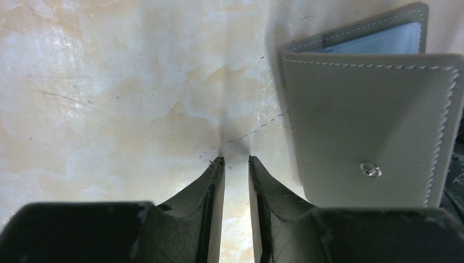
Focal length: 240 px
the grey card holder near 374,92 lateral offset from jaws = Right 0.05 m
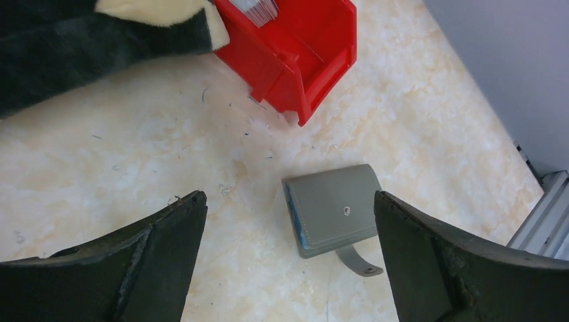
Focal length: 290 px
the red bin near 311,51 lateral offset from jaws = Right 0.03 m
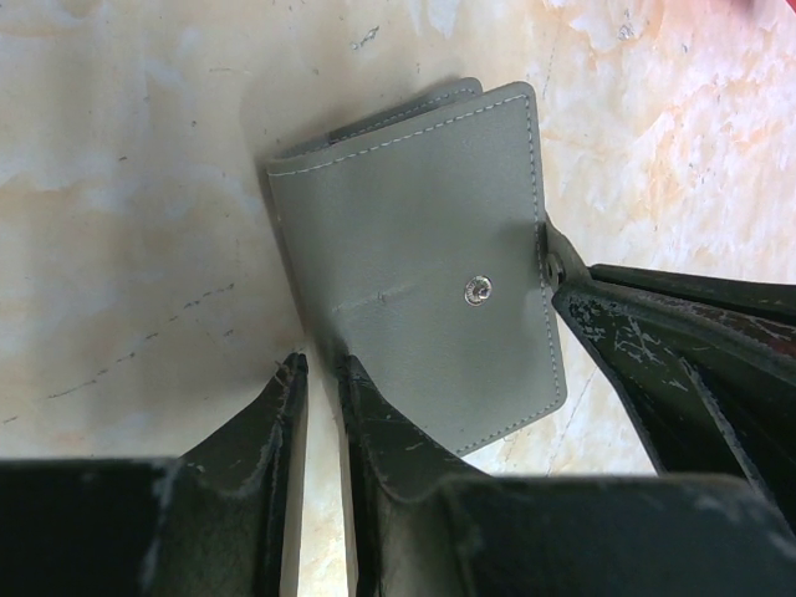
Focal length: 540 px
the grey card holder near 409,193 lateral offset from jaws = Right 0.02 m
